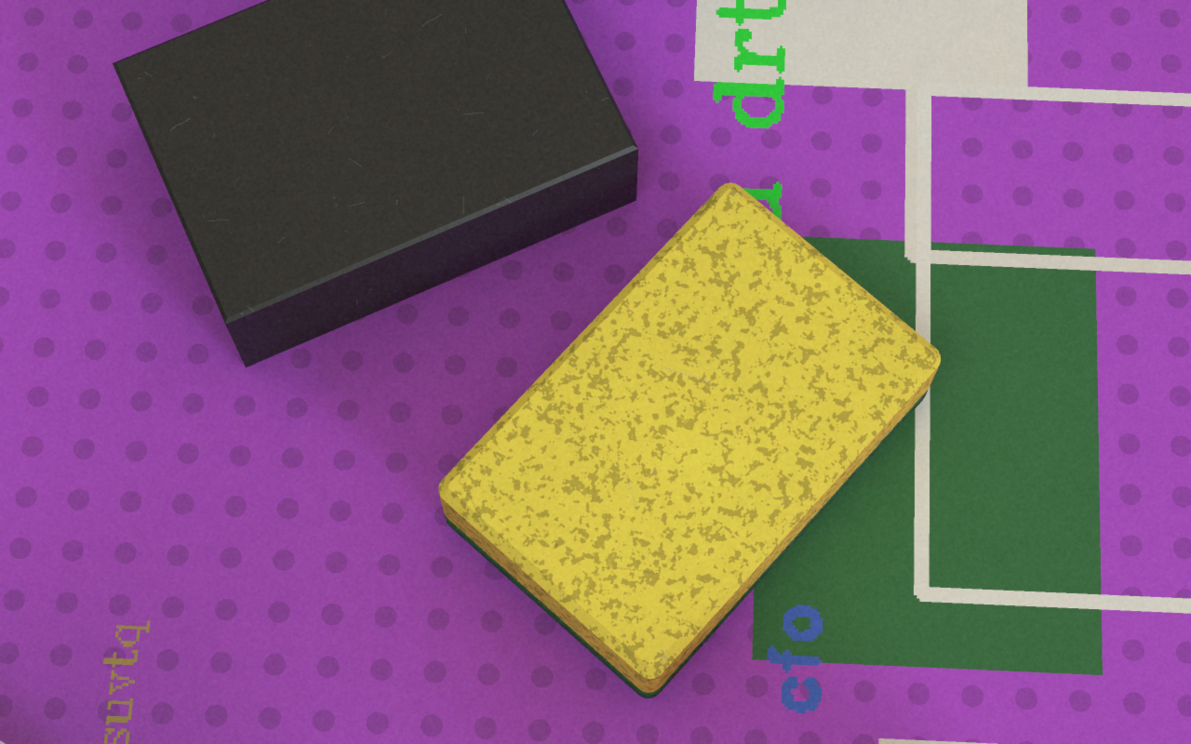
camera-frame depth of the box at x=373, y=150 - 47.9cm
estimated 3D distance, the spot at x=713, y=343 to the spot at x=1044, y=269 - 7.9cm
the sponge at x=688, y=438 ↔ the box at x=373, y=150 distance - 8.5cm
